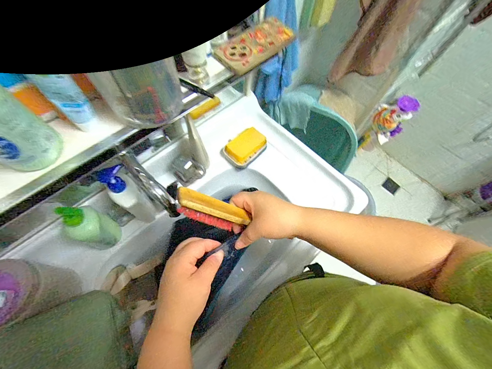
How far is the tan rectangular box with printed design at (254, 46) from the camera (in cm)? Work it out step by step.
Endpoints: (223, 65), (288, 27)
Actual size: about 14.9 cm
Size in the image = sqrt((288 - 223)^2 + (65 - 27)^2) = 75 px
Focal length: about 210 px
Depth = focal length * actual size / size in the image = 210 * 14.9 / 75 = 41.7 cm
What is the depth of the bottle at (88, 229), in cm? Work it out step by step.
Endpoints: (54, 211), (122, 234)
Actual size: about 15.2 cm
Size in the image = sqrt((122 - 54)^2 + (234 - 211)^2) = 72 px
Depth = focal length * actual size / size in the image = 210 * 15.2 / 72 = 44.3 cm
